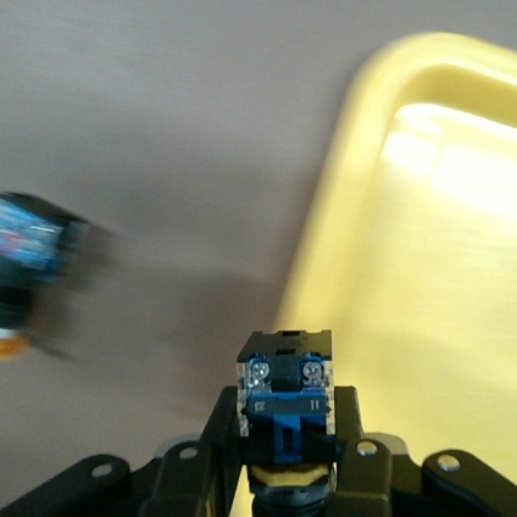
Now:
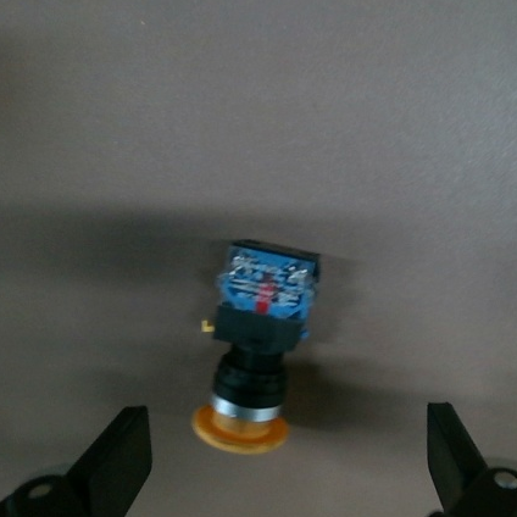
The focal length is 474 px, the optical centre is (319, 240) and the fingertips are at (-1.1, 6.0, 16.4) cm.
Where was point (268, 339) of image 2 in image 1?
[8, 276]
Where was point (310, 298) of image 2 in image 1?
[52, 251]
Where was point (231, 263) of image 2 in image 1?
out of view
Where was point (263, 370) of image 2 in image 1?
[4, 299]
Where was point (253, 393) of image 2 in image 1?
out of view
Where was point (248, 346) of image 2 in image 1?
out of view
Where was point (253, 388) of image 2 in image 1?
out of view
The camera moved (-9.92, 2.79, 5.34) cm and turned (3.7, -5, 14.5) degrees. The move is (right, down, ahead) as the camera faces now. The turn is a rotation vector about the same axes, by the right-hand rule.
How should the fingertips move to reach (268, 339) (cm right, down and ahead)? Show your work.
Same point in image 1: (8, 276)
Lens distortion: small
Corrected for the turn = (8, 276) rotated by (-3.7, 5, -14.5) degrees = (82, 373)
Shift in x = 82 - 268 = -186 px
Pixels from centre = 82 - 319 = -237 px
Depth = (focal length * move right - pixels from centre * move ahead) / shift = (474 * (-9.92) - (-237) * 5.34) / (-186) = (-4702.08 - (-1265.58)) / (-186) = -3436.5 / (-186) = 18.5 cm
Right of the camera = (x - centre x) * depth / focal length = (268 - 319) * 18.5 / 474 = -2.0 cm
Down from the camera = (y - centre y) * depth / focal length = (339 - 240) * 18.5 / 474 = 3.9 cm
Offset = (right, down, depth) - fingertips = (-2.0, 3.9, 18.5) - (-1.1, 6.0, 16.4) = (-0.9, -2.1, 2.1) cm
Would the fingertips close on that exact spot? no
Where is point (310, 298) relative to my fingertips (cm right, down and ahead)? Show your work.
Same point in image 1: (52, 251)
Lens distortion: small
Corrected for the turn = (52, 251) rotated by (-3.7, 5, -14.5) degrees = (116, 339)
Shift in x = 116 - 310 = -194 px
Pixels from centre = 116 - 319 = -203 px
Depth = (focal length * move right - pixels from centre * move ahead) / shift = (474 * (-9.92) - (-203) * 5.34) / (-194) = (-4702.08 - (-1084.02)) / (-194) = -3618.06 / (-194) = 18.6 cm
Right of the camera = (x - centre x) * depth / focal length = (310 - 319) * 18.6 / 474 = -0.4 cm
Down from the camera = (y - centre y) * depth / focal length = (298 - 240) * 18.6 / 474 = 2.3 cm
Offset = (right, down, depth) - fingertips = (-0.4, 2.3, 18.6) - (-1.1, 6.0, 16.4) = (0.7, -3.7, 2.2) cm
Would the fingertips close on that exact spot? no
